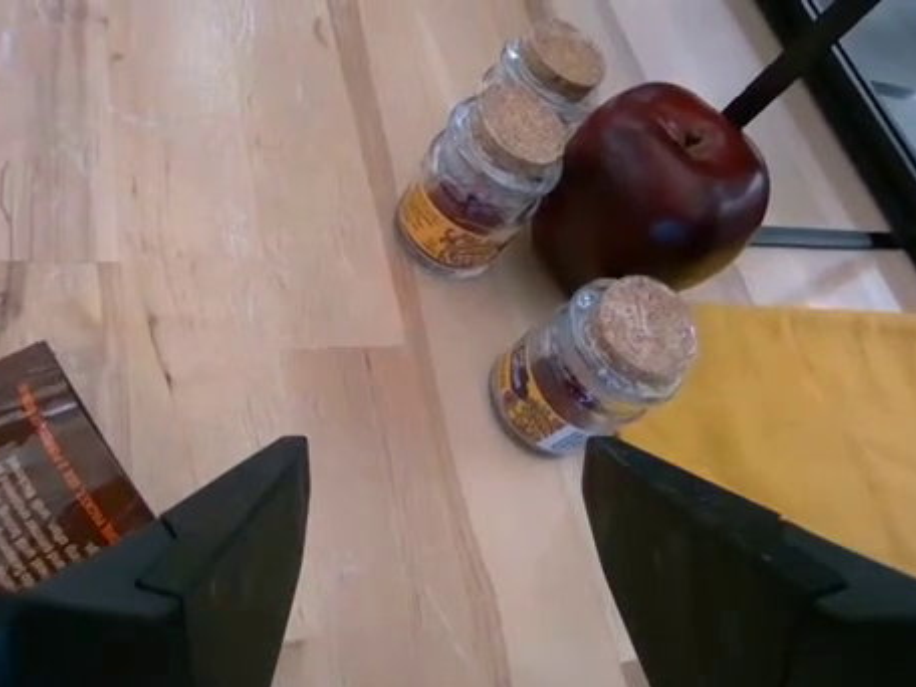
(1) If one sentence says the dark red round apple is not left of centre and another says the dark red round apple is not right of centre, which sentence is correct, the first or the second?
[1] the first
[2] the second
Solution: [1]
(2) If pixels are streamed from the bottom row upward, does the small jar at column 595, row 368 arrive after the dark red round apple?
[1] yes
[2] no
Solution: [2]
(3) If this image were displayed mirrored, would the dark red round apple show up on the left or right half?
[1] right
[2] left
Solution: [2]
